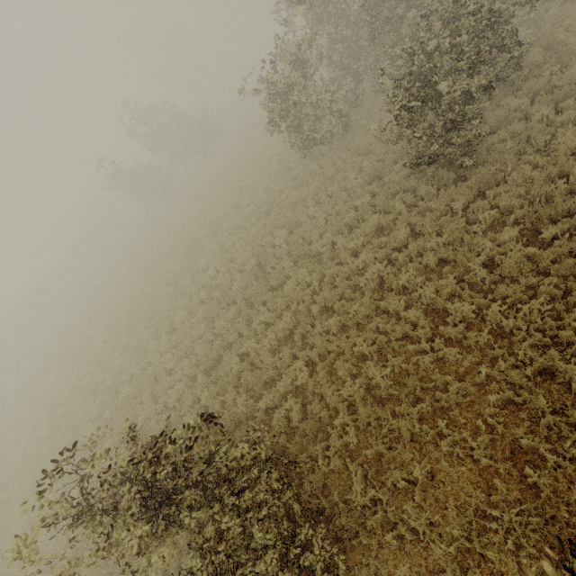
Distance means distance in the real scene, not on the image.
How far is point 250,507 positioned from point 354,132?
16.1 m

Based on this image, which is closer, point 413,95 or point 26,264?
point 413,95

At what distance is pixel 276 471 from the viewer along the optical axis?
19.6ft

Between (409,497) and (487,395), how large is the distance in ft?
8.55

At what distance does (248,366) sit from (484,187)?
9.27 meters

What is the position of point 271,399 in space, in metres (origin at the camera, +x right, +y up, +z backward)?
(-0.50, -3.32, -8.60)

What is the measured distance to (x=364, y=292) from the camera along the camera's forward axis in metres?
9.18

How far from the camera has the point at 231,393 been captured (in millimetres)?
9148

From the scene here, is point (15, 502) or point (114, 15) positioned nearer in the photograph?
point (15, 502)

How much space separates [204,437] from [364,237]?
802cm

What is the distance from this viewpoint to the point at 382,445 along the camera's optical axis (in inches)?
252

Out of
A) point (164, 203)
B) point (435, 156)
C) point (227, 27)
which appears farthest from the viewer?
point (227, 27)

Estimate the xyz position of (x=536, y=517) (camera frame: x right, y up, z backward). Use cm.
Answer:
(410, -378, -475)

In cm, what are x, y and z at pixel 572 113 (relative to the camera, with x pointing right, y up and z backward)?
(831, 508, -841)

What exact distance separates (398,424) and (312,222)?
8627mm

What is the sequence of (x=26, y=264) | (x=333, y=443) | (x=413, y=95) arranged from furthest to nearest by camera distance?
(x=26, y=264) > (x=413, y=95) > (x=333, y=443)

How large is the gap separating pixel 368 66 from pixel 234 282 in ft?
40.8

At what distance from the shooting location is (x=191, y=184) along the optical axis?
25.1 meters

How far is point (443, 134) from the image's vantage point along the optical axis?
28.5ft

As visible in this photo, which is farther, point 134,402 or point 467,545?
point 134,402

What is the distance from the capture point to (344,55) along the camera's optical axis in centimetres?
1426

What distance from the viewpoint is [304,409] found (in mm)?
8047

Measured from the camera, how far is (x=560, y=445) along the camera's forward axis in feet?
16.6
